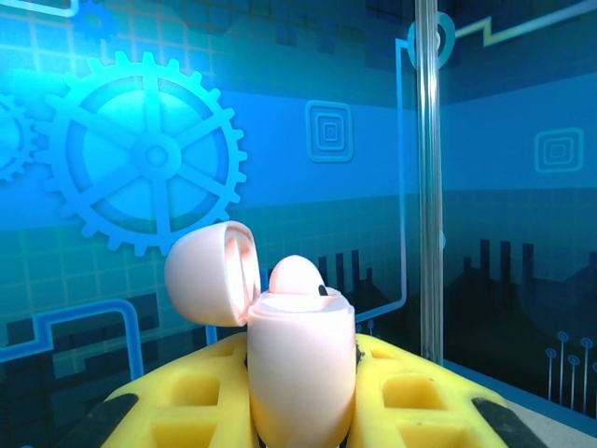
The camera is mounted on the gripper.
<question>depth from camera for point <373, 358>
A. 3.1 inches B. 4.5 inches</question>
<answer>A</answer>
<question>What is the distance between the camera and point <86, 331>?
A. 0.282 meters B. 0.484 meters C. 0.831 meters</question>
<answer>B</answer>
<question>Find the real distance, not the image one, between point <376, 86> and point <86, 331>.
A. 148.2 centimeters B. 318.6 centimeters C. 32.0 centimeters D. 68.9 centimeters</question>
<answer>D</answer>
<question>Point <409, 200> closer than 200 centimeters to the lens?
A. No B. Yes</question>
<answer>B</answer>
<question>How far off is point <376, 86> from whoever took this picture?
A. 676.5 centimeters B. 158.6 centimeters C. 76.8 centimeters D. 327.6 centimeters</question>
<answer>C</answer>
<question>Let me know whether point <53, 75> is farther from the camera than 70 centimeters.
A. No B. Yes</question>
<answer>A</answer>
